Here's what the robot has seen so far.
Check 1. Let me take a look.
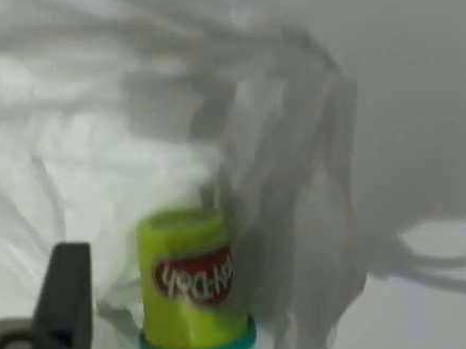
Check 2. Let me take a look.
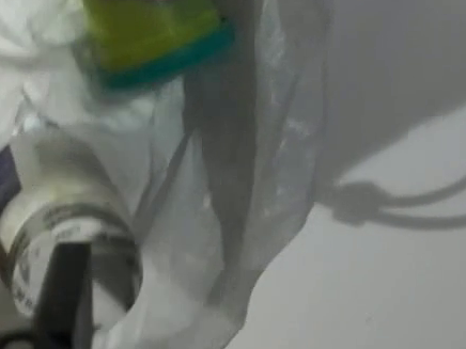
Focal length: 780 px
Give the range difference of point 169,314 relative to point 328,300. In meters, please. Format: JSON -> {"estimate_m": -0.100}
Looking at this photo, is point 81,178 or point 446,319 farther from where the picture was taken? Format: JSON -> {"estimate": "point 446,319"}
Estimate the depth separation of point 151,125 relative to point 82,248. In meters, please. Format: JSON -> {"estimate_m": 0.152}
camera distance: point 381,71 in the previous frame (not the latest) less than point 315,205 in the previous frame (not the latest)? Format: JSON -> {"estimate": false}
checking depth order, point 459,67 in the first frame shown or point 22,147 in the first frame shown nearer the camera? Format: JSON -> {"estimate": "point 22,147 in the first frame shown"}
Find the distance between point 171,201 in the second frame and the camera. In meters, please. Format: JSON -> {"estimate_m": 0.294}
